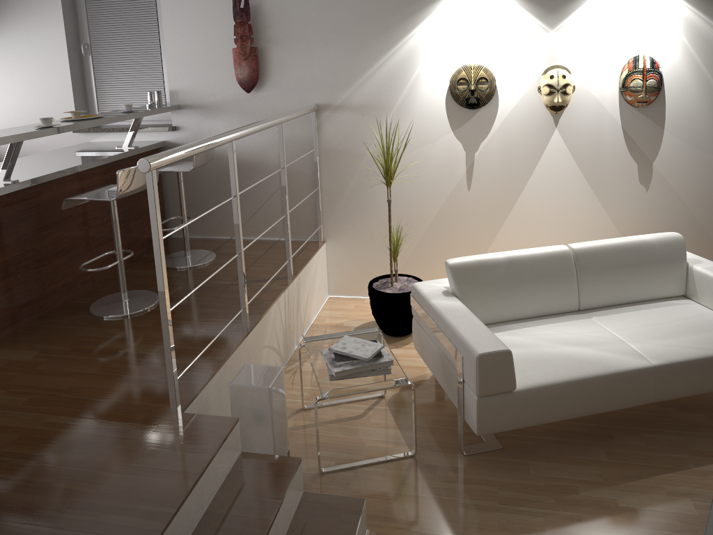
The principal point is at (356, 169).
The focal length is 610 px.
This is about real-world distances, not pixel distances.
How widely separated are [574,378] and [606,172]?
184 centimetres

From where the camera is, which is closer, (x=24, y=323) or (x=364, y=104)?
(x=24, y=323)

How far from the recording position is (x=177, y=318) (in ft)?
11.1

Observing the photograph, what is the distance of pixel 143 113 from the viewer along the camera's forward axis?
13.8 ft

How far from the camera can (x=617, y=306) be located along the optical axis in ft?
11.2

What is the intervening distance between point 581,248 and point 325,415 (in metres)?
1.67

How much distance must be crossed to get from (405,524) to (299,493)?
447 millimetres

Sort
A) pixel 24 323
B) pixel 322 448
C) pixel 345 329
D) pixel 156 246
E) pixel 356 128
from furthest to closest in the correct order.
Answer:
pixel 356 128 → pixel 345 329 → pixel 24 323 → pixel 322 448 → pixel 156 246

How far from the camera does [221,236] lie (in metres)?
4.85

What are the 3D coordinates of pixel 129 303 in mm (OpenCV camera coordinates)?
(-1325, 777, 3553)

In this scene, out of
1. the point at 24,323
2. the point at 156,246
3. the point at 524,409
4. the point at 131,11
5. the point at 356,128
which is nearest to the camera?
the point at 156,246

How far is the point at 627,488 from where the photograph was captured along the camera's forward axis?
2572 mm

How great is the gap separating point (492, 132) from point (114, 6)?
309cm

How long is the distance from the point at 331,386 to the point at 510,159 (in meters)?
2.22

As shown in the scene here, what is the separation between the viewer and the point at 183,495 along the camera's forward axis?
200 cm

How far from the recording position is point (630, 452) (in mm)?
2798

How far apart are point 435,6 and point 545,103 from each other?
99 cm

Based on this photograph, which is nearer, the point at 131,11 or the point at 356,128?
the point at 356,128

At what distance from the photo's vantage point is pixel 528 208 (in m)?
4.31

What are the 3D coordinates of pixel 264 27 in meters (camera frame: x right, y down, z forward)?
(-0.67, -1.04, 4.45)

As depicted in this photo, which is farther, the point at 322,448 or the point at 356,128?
the point at 356,128

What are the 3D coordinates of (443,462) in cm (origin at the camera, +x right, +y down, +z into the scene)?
(40, 134, 278)

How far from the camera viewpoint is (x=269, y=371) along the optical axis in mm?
2709
